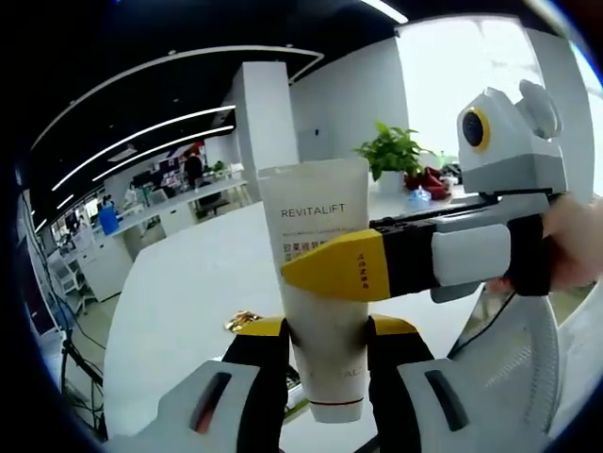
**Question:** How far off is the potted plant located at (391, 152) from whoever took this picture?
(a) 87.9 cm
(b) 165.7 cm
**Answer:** a

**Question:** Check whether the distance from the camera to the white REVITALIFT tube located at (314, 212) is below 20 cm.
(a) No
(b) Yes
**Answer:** b

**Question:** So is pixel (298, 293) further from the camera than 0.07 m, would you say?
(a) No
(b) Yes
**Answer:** b

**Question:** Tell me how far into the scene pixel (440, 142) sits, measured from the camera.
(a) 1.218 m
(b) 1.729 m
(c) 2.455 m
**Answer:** b

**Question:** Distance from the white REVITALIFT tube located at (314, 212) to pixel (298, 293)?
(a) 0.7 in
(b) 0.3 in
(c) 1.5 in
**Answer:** c

